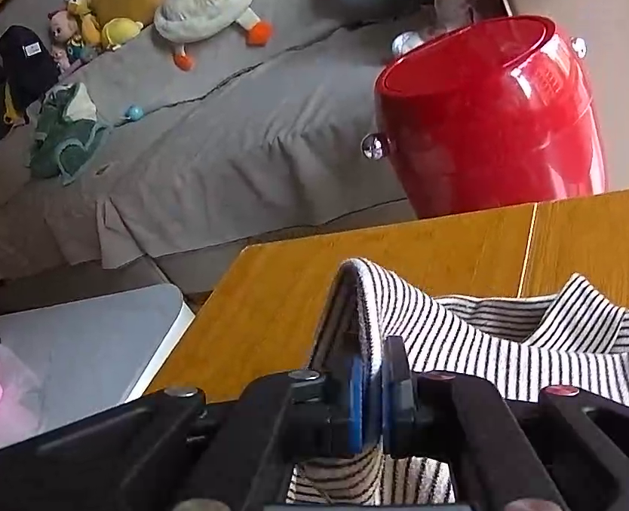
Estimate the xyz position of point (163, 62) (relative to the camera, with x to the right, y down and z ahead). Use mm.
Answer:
(-531, -651, 1808)

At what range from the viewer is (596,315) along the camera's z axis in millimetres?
227

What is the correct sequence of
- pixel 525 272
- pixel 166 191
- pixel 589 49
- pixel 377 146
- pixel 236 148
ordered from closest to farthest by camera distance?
pixel 525 272
pixel 377 146
pixel 589 49
pixel 236 148
pixel 166 191

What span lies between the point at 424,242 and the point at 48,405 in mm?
599

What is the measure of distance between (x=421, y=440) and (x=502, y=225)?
0.970 ft

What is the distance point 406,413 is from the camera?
0.091 m

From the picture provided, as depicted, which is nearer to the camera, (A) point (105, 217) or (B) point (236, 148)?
(B) point (236, 148)

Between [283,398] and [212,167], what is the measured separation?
1129 mm

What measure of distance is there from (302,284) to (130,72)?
5.754ft

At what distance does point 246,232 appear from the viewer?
124.5 centimetres

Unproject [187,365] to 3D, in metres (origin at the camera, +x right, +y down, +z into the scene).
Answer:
(-0.096, 0.084, 0.413)

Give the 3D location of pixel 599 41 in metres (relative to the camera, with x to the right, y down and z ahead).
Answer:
(0.409, -0.307, 0.696)

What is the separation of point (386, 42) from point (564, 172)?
2.262 ft

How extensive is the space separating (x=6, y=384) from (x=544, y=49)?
931 mm

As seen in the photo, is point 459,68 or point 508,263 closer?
point 508,263

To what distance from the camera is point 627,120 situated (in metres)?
0.757

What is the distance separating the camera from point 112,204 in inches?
55.36

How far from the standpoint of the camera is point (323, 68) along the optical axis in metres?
1.191

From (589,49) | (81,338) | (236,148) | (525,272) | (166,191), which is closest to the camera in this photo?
(525,272)

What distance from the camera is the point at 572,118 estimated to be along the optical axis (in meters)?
0.541

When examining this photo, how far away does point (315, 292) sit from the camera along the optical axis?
16.07 inches

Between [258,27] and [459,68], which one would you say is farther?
[258,27]

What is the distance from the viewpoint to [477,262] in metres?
0.346
